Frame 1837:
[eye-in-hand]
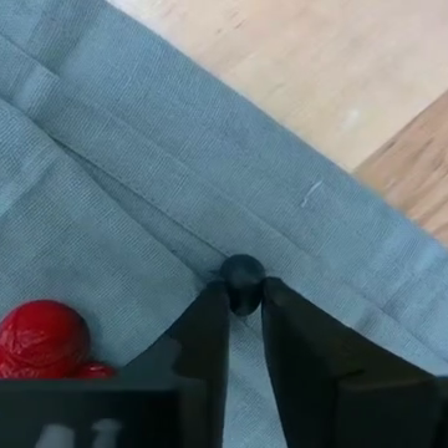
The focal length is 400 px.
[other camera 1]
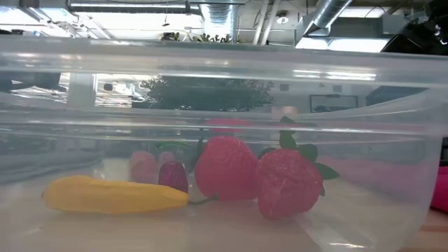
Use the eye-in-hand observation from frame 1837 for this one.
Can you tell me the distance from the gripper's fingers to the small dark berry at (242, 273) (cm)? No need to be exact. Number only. 1
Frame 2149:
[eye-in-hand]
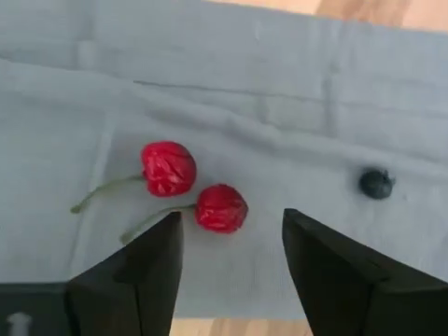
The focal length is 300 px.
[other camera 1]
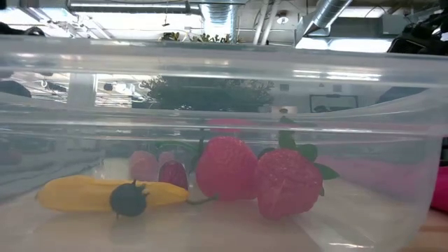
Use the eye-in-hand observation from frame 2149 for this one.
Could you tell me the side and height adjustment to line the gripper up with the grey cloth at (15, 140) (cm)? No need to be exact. left by 9, up by 3
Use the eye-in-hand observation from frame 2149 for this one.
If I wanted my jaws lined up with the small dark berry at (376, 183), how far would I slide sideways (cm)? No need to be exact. right by 7
